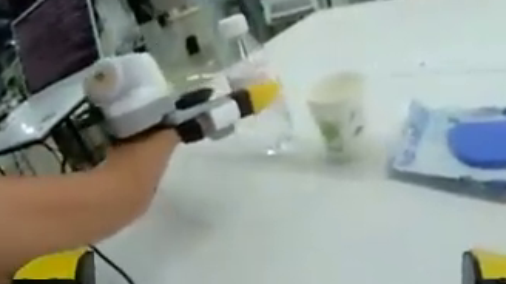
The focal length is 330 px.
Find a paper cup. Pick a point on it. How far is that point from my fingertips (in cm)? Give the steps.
Where the fingertips would meet: at (301, 245), depth: about 12.8 cm
Paper cup: at (337, 96), depth: about 34.6 cm
Ahead = object depth - fingertip depth = 34.6 - 12.8 = 21.8 cm
Right of the fingertips: about 5.6 cm
Down from the fingertips: about -7.2 cm
Straight-line distance = sqrt(ahead^2 + right^2 + down^2) = sqrt(21.8^2 + 5.6^2 + (-7.2)^2) = 23.6 cm
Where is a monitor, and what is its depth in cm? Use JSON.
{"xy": [56, 33], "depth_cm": 63.9}
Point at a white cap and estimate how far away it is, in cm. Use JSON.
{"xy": [233, 27], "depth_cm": 36.1}
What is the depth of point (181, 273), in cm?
27.6
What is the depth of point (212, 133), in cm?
31.5
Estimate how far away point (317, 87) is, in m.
0.365
